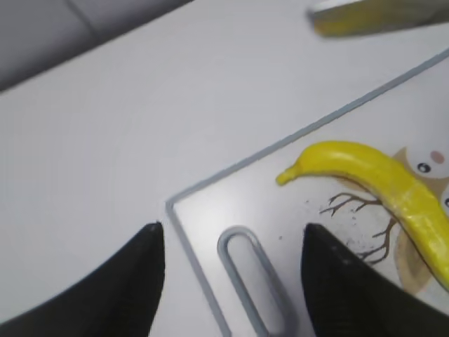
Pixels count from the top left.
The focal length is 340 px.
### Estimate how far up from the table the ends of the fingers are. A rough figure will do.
22 centimetres

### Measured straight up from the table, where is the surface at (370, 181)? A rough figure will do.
3 centimetres

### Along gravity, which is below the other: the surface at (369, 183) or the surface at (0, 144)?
the surface at (0, 144)

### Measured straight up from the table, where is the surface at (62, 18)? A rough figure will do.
3 centimetres

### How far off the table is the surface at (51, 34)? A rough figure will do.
2 centimetres

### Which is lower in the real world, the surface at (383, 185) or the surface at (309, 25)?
the surface at (309, 25)

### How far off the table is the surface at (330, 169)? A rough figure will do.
3 centimetres

